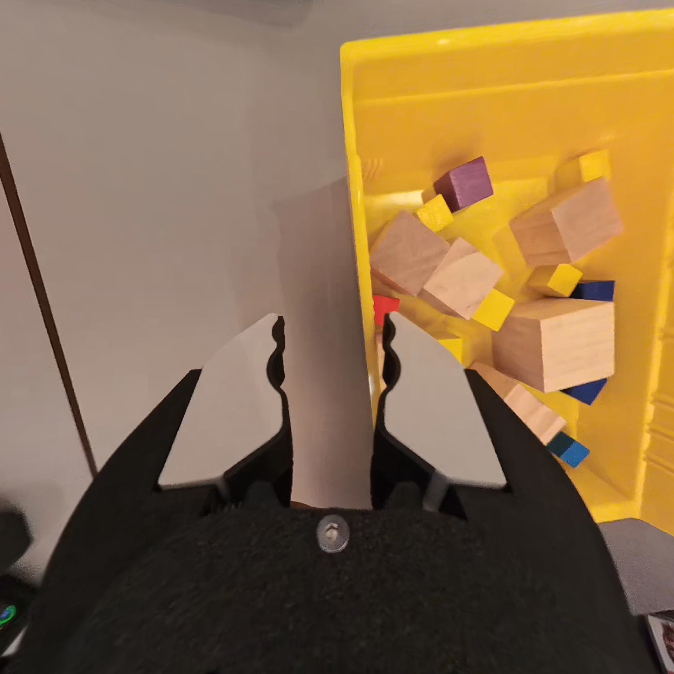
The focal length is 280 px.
Q: Give the depth of the surface at (x=297, y=27) relative to the camera. (Unit: centimeters)
A: 18.2
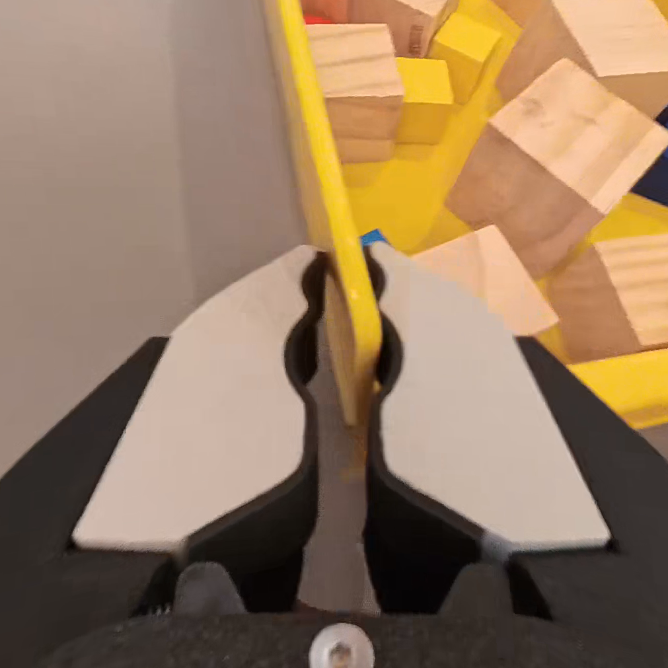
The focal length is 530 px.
Q: Give the depth of the surface at (x=174, y=600) relative to the camera. (Unit: centimeters)
A: 6.4
